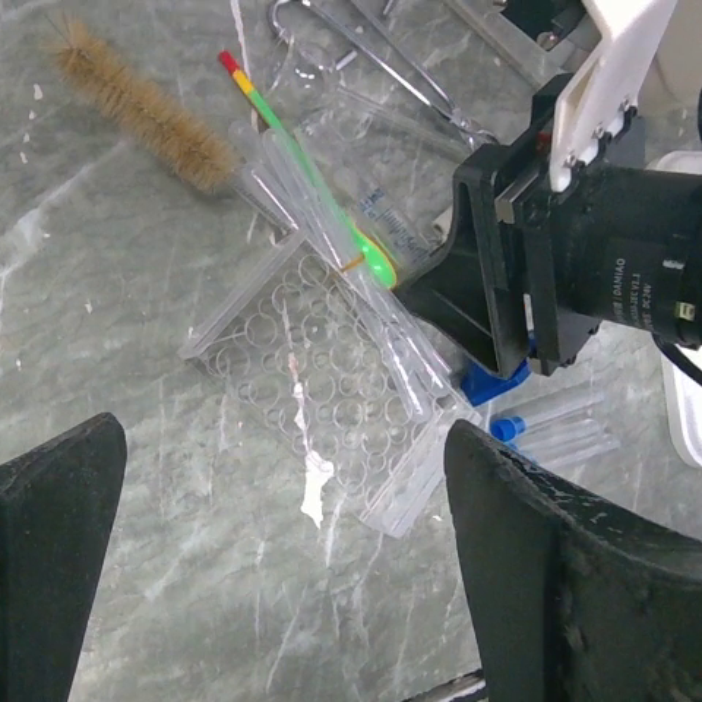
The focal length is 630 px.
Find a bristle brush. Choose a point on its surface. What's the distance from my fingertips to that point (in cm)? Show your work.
Where the fingertips would meet: pixel (282, 429), depth ≈ 14.9 cm
Bristle brush: pixel (130, 101), depth ≈ 29.2 cm
Forward = object depth - fingertip depth = 29.2 - 14.9 = 14.3 cm
Right of the fingertips ≈ -7.6 cm
Down from the fingertips ≈ -13.5 cm
Distance = √(forward² + right² + down²) = √(14.3² + (-7.6)² + (-13.5)²) = 21.1 cm
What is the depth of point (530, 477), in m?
0.105
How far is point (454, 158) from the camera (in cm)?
36.3
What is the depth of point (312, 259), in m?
0.325
